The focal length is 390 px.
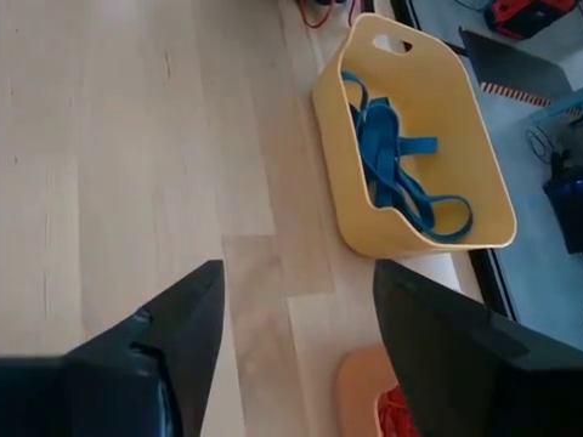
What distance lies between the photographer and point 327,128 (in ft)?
1.15

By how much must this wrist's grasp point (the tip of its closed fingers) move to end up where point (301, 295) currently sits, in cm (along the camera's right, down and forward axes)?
(0.6, 4.1, 19.3)

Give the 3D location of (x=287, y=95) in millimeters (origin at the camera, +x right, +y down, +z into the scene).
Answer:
(-5, -114, 365)

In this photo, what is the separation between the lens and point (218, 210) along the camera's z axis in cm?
28.5

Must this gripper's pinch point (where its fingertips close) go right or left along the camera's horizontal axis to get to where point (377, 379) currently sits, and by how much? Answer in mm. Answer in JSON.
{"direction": "right", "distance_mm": 51}

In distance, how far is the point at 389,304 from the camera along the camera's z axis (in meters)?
0.10

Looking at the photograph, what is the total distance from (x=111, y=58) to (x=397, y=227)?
0.783 ft

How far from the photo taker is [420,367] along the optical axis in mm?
84

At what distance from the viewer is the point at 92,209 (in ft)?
0.78

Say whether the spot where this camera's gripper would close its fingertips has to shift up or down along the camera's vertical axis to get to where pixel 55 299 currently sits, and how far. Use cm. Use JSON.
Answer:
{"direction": "down", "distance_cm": 2.7}

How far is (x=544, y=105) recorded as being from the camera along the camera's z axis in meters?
3.13

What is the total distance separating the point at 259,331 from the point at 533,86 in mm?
3567

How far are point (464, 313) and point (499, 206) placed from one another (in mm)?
321

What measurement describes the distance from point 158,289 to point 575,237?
2918 millimetres

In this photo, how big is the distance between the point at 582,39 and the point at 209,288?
527.8 centimetres

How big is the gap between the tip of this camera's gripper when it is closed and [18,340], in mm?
173

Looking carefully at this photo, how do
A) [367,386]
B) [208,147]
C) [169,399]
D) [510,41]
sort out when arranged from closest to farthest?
[169,399] < [367,386] < [208,147] < [510,41]

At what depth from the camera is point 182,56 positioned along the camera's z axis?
1.025ft

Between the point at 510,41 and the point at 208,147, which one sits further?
the point at 510,41

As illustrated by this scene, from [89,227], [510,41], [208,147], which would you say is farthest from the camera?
[510,41]

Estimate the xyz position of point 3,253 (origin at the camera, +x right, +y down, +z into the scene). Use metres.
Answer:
(-0.158, 0.019, 0.202)

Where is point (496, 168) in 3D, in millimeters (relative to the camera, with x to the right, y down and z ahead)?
(180, -45, 363)

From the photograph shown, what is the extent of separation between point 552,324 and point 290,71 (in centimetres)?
234.8

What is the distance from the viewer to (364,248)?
32.7 centimetres

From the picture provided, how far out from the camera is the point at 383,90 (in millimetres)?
422

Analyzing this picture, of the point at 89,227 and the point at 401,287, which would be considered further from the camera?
the point at 89,227

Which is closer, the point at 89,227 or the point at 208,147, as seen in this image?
the point at 89,227
